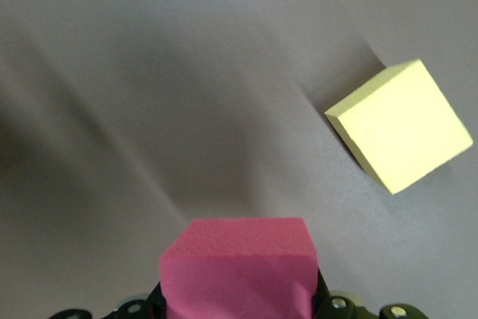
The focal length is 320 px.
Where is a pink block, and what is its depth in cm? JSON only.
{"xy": [239, 277], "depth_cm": 11.5}
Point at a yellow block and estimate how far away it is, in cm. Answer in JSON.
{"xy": [397, 122], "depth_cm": 19.5}
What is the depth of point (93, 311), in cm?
28.7
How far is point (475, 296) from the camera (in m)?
0.270
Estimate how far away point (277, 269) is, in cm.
11.5
